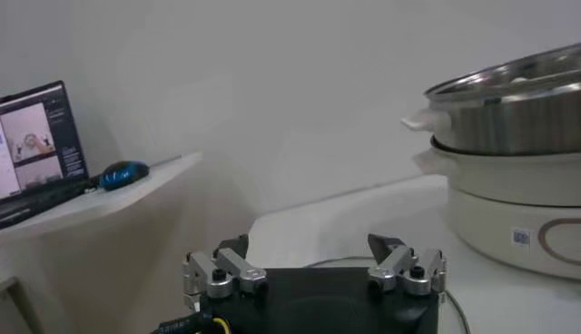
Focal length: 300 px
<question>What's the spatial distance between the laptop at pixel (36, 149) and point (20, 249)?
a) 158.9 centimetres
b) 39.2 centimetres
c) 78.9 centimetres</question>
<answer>b</answer>
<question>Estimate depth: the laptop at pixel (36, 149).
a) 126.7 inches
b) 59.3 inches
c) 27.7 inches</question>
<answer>c</answer>
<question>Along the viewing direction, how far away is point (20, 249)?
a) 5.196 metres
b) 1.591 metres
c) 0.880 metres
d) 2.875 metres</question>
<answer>c</answer>
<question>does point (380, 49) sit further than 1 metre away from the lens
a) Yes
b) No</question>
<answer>b</answer>
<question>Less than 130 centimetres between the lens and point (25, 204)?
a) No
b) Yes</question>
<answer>b</answer>
